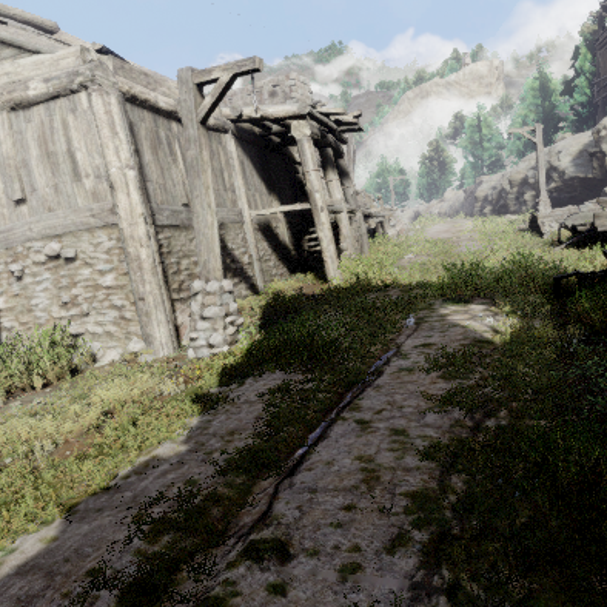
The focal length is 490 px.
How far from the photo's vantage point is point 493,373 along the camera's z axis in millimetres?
5488

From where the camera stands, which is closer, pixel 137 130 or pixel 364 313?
pixel 364 313

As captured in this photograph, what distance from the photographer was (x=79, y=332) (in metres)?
9.47

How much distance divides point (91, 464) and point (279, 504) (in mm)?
1954

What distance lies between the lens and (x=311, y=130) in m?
13.3

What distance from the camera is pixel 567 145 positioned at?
27.8 m

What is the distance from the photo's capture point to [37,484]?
15.6ft

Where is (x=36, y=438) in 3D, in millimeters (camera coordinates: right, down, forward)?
(-3012, 1525, 6094)

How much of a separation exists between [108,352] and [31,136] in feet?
13.8

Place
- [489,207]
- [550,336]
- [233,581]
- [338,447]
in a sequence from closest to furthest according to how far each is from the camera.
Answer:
[233,581] → [338,447] → [550,336] → [489,207]

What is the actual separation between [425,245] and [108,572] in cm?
1468

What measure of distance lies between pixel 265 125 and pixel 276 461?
12707 mm

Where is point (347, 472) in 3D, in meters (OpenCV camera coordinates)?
(0.38, 1.36, 4.06)

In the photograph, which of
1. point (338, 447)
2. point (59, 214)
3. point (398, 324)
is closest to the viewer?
point (338, 447)

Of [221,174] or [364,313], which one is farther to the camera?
[221,174]

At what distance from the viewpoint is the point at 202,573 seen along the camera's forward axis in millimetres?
3266

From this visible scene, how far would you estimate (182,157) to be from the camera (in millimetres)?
11156

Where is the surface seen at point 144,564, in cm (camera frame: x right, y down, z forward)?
(-102, 170, 345)

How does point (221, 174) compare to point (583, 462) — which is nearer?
point (583, 462)

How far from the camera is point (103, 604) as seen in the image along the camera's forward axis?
10.4 ft

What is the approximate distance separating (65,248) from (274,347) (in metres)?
4.86

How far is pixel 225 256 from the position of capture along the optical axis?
12257 millimetres

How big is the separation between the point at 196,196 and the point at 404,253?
10053 millimetres
